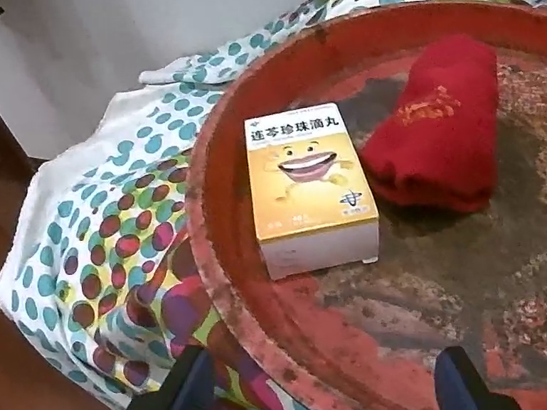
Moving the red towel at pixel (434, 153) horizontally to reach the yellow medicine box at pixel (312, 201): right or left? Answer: left
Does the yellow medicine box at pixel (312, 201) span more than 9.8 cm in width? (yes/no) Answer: no
